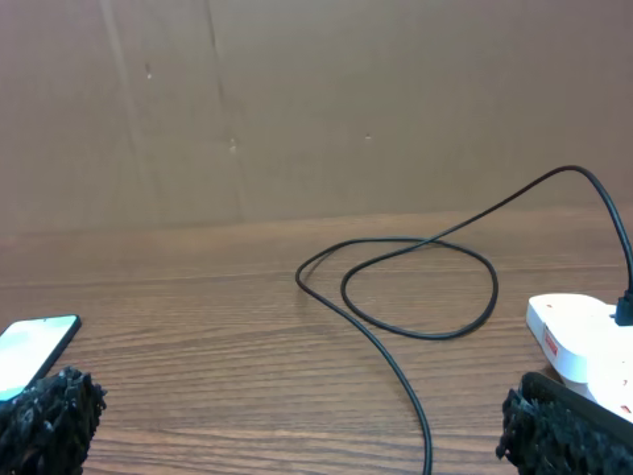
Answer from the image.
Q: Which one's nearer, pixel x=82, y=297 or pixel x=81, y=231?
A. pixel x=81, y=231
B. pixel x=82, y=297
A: B.
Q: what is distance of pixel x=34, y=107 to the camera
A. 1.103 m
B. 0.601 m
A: B.
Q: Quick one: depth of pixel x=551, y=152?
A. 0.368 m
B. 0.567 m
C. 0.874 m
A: B.
